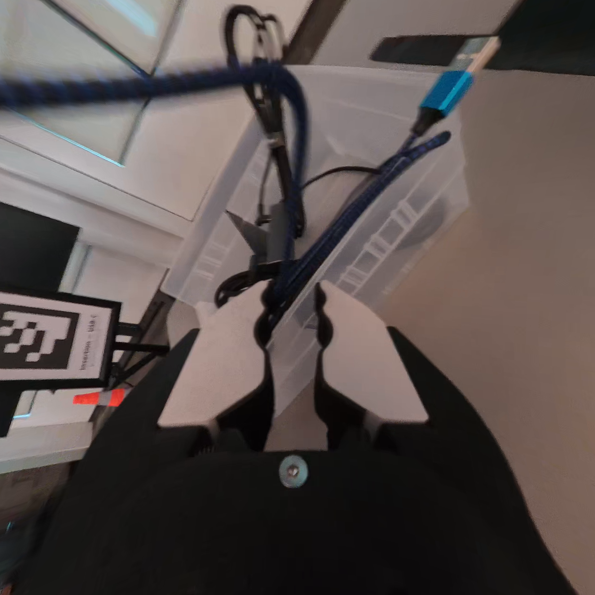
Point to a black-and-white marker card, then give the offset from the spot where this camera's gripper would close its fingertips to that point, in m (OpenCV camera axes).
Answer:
(48, 338), offset (-0.616, 0.108, 0.474)

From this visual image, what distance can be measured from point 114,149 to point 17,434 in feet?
13.15

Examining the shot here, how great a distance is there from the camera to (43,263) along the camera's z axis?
103.2 centimetres

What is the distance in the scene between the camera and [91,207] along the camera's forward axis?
2013mm

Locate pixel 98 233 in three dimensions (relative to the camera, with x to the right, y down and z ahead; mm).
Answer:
(-1642, -528, 2059)

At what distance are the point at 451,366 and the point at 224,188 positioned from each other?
0.28m

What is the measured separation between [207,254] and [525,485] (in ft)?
1.10

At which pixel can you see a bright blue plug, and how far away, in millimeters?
(447, 93), 100 millimeters

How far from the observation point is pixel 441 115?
0.10 meters

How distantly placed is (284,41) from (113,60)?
1297 mm

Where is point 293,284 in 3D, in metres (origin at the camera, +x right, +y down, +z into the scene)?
(-0.002, -0.007, 0.133)

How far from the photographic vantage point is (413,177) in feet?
0.44

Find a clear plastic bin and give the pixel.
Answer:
(402, 199)

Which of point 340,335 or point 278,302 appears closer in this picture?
point 340,335

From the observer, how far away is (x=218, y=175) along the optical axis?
27.5 cm

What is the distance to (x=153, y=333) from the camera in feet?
9.10

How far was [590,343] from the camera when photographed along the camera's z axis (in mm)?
131

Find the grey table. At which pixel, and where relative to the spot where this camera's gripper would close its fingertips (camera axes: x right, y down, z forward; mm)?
(515,289), offset (138, 2, 12)

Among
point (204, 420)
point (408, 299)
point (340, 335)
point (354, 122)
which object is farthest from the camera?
point (354, 122)

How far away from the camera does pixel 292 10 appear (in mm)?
1925

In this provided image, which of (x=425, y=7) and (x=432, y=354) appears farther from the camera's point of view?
(x=425, y=7)
